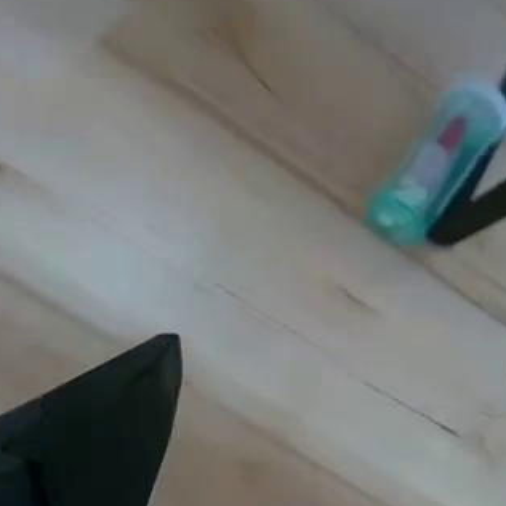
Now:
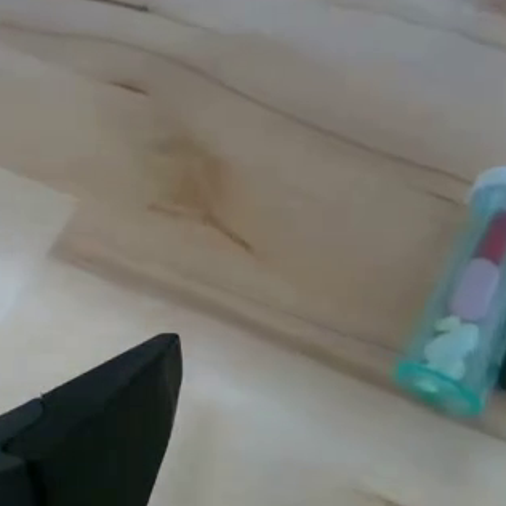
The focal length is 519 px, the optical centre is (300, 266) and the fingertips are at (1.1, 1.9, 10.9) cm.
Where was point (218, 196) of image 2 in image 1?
[248, 36]
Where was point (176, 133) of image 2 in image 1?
out of view
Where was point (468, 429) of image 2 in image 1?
[404, 256]
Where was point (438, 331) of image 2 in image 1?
[400, 186]
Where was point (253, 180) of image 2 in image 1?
[277, 33]
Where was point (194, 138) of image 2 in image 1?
out of view
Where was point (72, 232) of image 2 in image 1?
[121, 33]
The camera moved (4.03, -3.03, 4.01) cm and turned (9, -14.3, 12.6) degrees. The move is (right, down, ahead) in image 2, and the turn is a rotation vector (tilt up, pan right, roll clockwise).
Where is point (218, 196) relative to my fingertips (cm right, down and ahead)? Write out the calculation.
In image 1: (248, 36)
Lens distortion: small
Without the rotation = (248, 36) rotated by (-9, 14.3, -12.6) degrees = (339, 130)
Disparity in x = 339 − 218 = 121 px
Pixels from centre = 339 − 300 = 39 px
Depth = (focal length × move right − pixels from centre × move ahead) ÷ disparity = (519 × 4.03 − 39 × 4.01) ÷ 121 = (2091.57 − 156.39) ÷ 121 = 1935.18 ÷ 121 = 16.0 cm
Right of the camera = (x − centre x) × depth ÷ focal length = (218 − 300) × 16.0 ÷ 519 = -2.5 cm
Down from the camera = (y − centre y) × depth ÷ focal length = (196 − 266) × 16.0 ÷ 519 = -2.2 cm
Offset = (right, down, depth) − fingertips = (-2.5, -2.2, 16.0) − (1.1, 1.9, 10.9) = (-3.6, -4.1, 5.1) cm
Would closing now pinch that exact spot? no
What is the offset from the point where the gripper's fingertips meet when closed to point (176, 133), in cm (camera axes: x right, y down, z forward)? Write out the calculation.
In image 1: out of view, so can't triangulate
Depth by eye ≈ 17.0 cm
Right of the camera = (x − centre x) × depth ÷ focal length = (176 − 300) × 17.0 ÷ 519 = -4.1 cm
Down from the camera = (y − centre y) × depth ÷ focal length = (133 − 266) × 17.0 ÷ 519 = -4.4 cm
Offset = (right, down, depth) − fingertips = (-4.1, -4.4, 17.0) − (1.1, 1.9, 10.9) = (-5.2, -6.3, 6.1) cm
Would closing now pinch that exact spot? no
